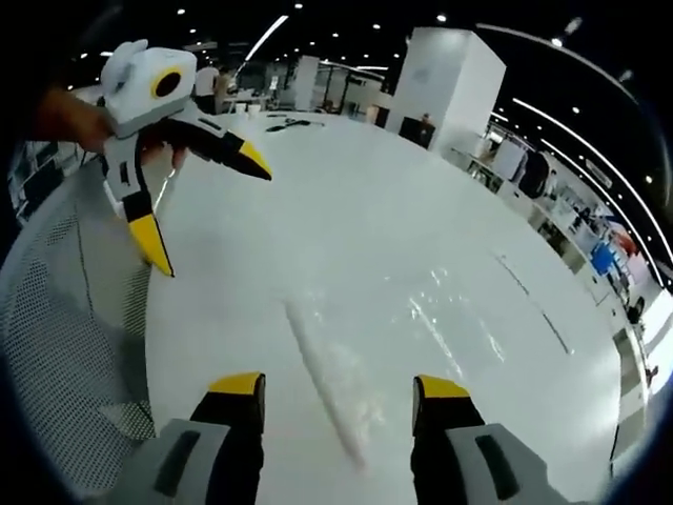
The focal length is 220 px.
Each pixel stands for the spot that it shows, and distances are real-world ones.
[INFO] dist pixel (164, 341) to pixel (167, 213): 9 in
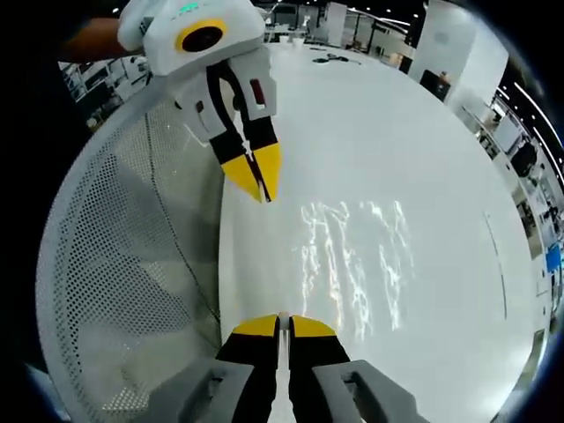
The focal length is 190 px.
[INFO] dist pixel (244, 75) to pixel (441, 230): 13 in
